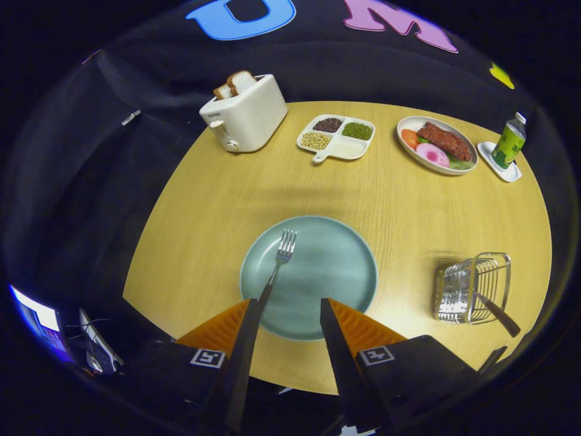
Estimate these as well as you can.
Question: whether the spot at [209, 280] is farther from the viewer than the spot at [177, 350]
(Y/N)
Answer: Y.

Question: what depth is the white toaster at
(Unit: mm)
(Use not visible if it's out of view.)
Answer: 371 mm.

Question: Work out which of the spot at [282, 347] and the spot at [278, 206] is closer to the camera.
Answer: The spot at [282, 347].

